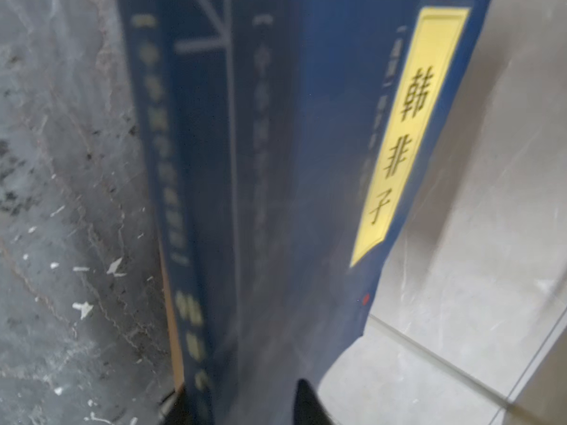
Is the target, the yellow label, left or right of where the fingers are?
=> right
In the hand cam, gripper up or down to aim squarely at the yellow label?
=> up
